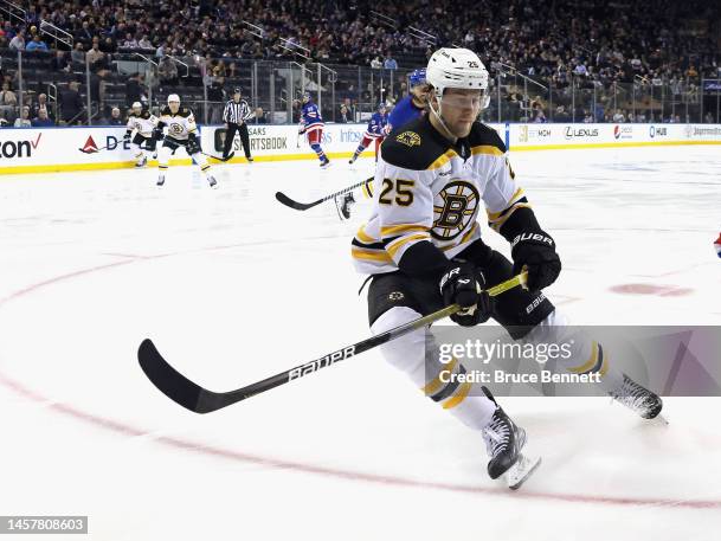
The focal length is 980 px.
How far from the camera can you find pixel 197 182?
12.6 meters

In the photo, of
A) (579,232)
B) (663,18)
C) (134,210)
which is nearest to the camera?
(579,232)

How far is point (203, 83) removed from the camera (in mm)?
16748

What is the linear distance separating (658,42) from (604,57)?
4.36 meters

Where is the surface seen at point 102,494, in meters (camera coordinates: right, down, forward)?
(-0.64, 0.56, 2.44)

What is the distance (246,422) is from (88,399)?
59cm

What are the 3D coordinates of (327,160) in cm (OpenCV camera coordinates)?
(-54, -178, 1587)

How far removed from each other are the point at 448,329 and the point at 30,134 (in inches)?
436

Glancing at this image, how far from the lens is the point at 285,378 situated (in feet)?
8.10

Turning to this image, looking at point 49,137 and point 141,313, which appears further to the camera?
point 49,137

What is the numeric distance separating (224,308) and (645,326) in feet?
6.40

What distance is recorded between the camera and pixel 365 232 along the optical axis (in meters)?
2.79

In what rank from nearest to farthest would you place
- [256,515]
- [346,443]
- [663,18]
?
[256,515], [346,443], [663,18]

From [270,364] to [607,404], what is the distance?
1.25 meters

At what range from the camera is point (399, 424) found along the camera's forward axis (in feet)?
9.89

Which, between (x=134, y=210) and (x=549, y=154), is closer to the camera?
(x=134, y=210)

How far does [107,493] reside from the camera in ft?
8.02

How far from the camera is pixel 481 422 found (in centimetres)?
251

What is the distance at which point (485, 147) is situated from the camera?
2686 mm

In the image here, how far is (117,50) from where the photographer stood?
55.0ft

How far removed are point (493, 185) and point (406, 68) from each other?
847 inches

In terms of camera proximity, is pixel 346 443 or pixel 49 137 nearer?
pixel 346 443

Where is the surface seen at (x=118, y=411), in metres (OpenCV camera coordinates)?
(-0.77, 0.45, 3.13)
